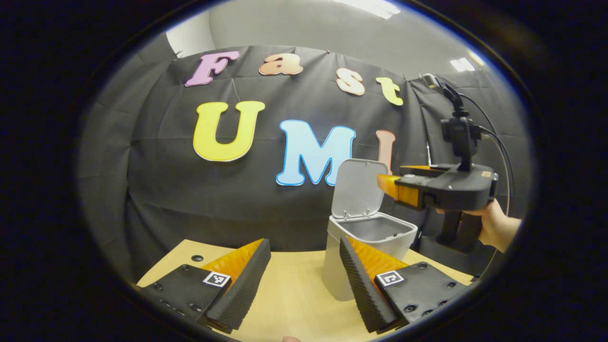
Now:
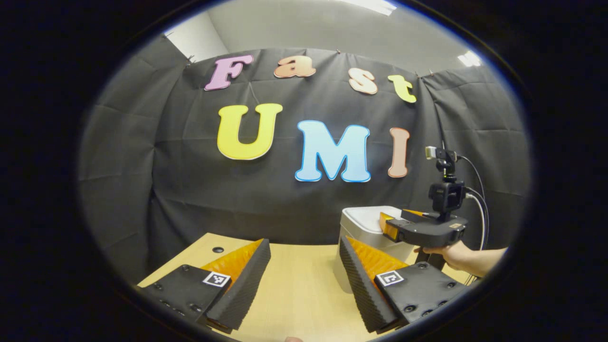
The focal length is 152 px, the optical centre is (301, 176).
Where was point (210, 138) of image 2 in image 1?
[186, 138]
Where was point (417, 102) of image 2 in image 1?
[404, 105]
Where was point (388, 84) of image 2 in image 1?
[376, 86]
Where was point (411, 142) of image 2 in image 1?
[397, 145]
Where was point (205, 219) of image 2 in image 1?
[182, 225]
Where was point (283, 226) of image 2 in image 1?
[264, 233]
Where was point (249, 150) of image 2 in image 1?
[227, 151]
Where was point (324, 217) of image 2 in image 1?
[308, 223]
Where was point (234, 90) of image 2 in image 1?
[215, 87]
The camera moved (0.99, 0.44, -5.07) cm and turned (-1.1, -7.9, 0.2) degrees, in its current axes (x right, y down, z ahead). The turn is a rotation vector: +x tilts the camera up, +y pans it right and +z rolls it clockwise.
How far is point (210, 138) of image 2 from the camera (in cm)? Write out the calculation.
In image 1: (186, 138)
Lens distortion: too large to triangulate
Estimated depth ~ 67.3 cm
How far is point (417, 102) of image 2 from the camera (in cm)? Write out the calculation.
In image 1: (404, 105)
Lens distortion: too large to triangulate
Estimated depth ~ 75.0 cm
